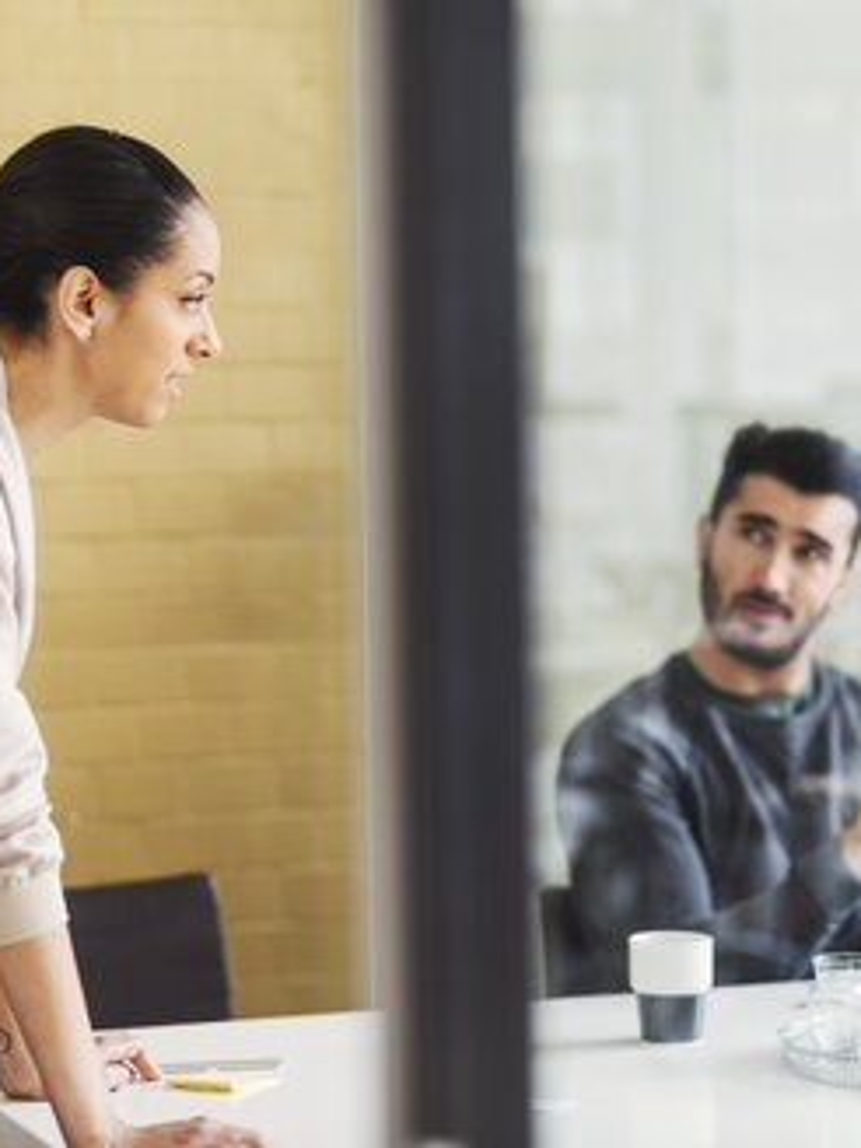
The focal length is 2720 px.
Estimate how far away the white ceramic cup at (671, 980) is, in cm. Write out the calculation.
Edges: (670, 930), (670, 1043)
Real size ≈ 10.4 cm
Apparent size = 1043 − 930 = 113 px
Depth = focal length × real size / apparent size = 2720 × 10.4 / 113 = 250.3 cm
